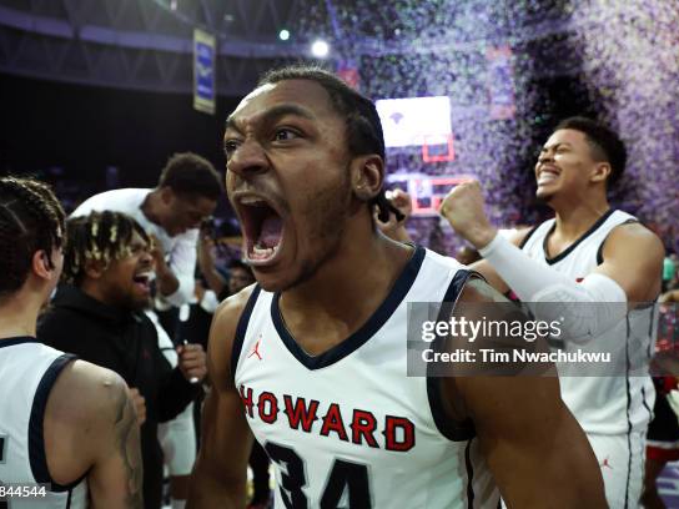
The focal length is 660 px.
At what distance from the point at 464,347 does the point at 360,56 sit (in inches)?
679

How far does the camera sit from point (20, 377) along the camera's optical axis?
1.49 metres

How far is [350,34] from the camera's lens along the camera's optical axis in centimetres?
1866

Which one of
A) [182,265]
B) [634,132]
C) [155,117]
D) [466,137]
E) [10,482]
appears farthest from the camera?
[155,117]

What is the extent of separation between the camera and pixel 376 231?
1.57 meters

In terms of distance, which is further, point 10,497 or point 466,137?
point 466,137

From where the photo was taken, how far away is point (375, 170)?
1480 mm

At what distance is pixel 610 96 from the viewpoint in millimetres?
16560

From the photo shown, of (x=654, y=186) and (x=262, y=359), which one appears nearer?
(x=262, y=359)

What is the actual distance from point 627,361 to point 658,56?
11.8 meters

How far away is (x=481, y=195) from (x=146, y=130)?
2020cm

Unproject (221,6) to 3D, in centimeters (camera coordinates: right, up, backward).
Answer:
(-375, 787, -2088)

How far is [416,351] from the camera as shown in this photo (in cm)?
136

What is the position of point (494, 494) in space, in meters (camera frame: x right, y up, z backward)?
(0.35, -0.54, -1.49)

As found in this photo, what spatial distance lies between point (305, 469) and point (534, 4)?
16.4m

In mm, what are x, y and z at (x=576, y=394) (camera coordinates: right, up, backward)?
(889, -528, -2472)

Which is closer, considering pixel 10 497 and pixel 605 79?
pixel 10 497

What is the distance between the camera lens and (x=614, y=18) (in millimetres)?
14136

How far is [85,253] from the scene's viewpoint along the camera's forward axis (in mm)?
2461

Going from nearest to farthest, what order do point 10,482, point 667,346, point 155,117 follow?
1. point 10,482
2. point 667,346
3. point 155,117

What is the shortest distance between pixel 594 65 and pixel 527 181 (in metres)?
3.73

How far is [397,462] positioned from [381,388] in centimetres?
15

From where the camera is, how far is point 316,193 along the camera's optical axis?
1.37m
